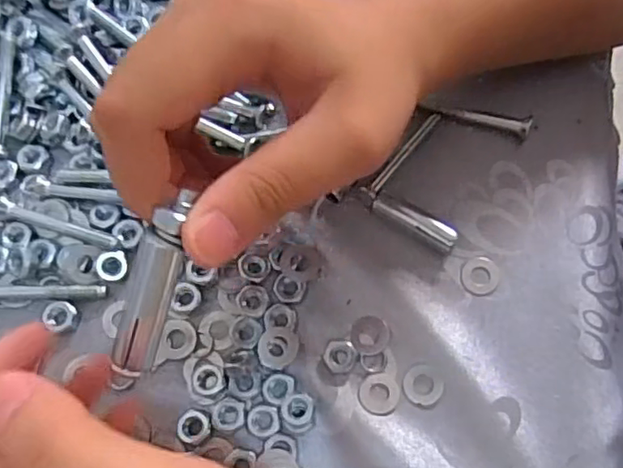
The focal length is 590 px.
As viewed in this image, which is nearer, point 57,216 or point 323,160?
point 323,160

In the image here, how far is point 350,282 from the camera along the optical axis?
0.827 ft

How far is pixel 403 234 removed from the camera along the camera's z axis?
0.260m

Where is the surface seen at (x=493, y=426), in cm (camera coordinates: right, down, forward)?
(7.4, 7.8, 22.6)

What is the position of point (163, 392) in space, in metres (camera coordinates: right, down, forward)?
(-0.059, 0.065, 0.239)

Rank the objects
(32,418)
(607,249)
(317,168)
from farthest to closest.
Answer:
(607,249) > (317,168) > (32,418)

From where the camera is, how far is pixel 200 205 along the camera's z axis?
155 mm

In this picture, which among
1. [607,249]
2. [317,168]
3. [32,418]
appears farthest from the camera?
[607,249]

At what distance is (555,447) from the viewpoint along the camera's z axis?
0.726 ft

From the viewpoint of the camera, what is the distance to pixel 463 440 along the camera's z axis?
225mm

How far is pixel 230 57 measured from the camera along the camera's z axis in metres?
0.155

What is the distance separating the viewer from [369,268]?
253 mm

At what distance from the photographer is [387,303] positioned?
0.248 meters

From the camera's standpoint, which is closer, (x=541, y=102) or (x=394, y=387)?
(x=394, y=387)

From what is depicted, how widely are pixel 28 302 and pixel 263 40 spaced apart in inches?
6.56

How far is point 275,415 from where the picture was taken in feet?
0.761

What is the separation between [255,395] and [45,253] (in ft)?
0.360

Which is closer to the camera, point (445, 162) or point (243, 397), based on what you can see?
point (243, 397)

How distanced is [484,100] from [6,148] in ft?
0.719

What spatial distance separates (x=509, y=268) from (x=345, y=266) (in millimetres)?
73

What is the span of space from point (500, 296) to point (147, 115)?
0.541 ft

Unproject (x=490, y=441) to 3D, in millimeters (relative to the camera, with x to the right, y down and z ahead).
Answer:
(72, 84, 224)

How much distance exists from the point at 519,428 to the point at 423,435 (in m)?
0.039
